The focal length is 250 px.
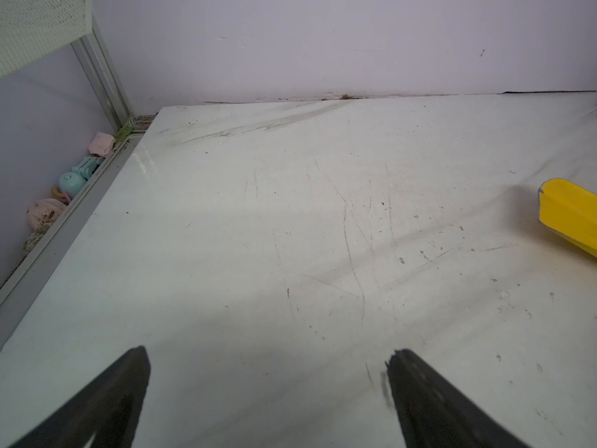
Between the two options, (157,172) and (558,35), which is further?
(558,35)

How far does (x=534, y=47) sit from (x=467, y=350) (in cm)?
40.2

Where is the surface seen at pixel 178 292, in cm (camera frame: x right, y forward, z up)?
(-9.6, 19.0, -5.1)

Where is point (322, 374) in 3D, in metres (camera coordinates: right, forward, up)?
(0.014, 0.160, -0.088)

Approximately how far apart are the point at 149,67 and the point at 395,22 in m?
0.351

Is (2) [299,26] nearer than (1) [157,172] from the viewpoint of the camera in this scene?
No

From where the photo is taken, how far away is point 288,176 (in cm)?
28.3

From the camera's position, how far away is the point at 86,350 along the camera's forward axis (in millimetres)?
161

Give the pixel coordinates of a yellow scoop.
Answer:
(587, 225)

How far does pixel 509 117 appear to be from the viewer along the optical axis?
1.196 feet

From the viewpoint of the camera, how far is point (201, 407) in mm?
146

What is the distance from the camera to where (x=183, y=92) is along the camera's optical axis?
38.2 cm

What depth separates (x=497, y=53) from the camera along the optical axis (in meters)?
0.366

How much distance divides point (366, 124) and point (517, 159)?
0.169 metres

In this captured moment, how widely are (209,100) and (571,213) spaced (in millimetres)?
439

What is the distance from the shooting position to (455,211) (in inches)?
9.94

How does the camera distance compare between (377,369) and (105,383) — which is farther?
(377,369)

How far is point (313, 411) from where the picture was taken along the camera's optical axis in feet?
0.487
